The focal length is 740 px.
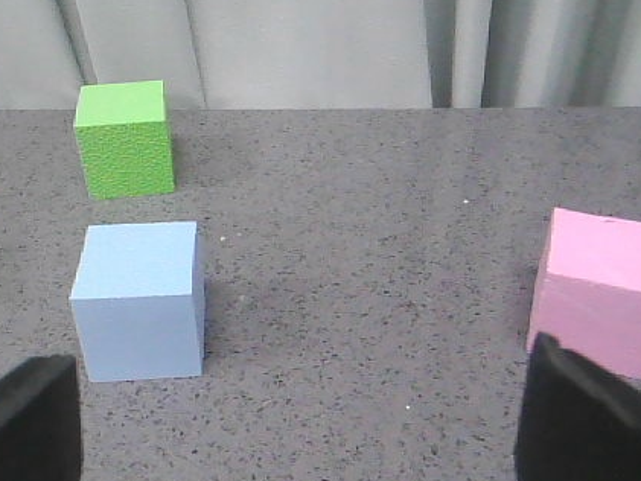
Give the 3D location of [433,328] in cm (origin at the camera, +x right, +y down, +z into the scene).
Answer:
(6.5, 5.0, 43.5)

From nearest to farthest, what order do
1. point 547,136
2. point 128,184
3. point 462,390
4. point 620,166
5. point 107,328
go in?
point 107,328, point 462,390, point 128,184, point 620,166, point 547,136

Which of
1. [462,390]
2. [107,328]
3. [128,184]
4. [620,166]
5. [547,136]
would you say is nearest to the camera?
[107,328]

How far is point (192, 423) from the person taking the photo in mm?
378

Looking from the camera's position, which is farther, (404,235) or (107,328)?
(404,235)

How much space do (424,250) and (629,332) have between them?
14.2 centimetres

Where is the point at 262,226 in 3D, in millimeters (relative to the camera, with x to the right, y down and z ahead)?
(-40, -10, 511)

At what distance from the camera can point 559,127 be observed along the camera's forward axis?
0.620 metres

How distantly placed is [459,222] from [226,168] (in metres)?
0.180

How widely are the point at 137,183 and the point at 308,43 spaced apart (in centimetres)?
19.3

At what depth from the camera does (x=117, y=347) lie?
0.384 metres

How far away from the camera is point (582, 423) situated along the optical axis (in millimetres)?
92

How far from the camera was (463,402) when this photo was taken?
1.285 feet

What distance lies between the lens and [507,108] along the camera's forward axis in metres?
0.644

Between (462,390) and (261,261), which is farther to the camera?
(261,261)

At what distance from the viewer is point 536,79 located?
2.131 feet

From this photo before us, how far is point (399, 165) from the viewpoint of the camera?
57.3cm

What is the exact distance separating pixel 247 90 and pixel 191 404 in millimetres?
334

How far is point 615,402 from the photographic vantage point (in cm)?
8.8

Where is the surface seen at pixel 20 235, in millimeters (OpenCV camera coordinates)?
(-202, -4, 499)

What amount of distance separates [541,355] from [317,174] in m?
0.465

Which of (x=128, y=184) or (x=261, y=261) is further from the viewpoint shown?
(x=128, y=184)

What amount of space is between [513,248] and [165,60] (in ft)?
1.053
